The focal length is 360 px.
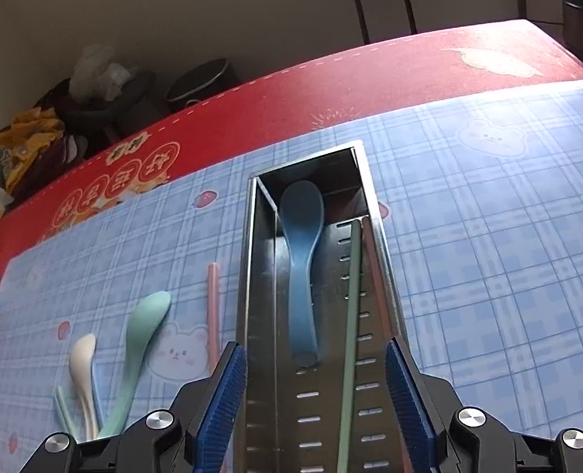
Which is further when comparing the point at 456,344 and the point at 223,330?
the point at 223,330

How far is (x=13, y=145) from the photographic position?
2.884ft

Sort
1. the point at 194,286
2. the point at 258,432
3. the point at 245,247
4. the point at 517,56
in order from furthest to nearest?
the point at 517,56 → the point at 194,286 → the point at 245,247 → the point at 258,432

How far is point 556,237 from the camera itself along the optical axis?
20.0cm

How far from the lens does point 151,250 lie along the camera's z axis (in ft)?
1.17

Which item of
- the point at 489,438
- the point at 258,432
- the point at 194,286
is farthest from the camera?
the point at 194,286

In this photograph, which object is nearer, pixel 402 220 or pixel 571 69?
pixel 402 220

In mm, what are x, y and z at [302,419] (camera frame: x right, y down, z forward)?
(6, 110, 196)

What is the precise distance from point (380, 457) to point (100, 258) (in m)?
0.37

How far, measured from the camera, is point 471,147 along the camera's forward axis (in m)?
0.28

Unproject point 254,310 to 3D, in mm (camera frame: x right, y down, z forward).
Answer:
(-24, 46, 221)

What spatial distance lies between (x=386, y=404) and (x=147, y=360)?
0.640ft

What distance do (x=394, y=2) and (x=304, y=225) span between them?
1.07 metres

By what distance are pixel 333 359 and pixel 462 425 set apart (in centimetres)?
15.1

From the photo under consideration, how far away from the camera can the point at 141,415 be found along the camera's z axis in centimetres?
23.8

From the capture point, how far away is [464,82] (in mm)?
344

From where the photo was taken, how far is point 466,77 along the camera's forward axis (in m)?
0.35

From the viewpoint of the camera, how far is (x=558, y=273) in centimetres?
18.5

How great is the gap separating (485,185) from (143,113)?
127.6 centimetres

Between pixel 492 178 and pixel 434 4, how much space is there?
1094 mm

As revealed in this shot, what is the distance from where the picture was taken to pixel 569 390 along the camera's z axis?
141 millimetres

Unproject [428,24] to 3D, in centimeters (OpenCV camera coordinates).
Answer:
(46.4, -75.6, 103.3)
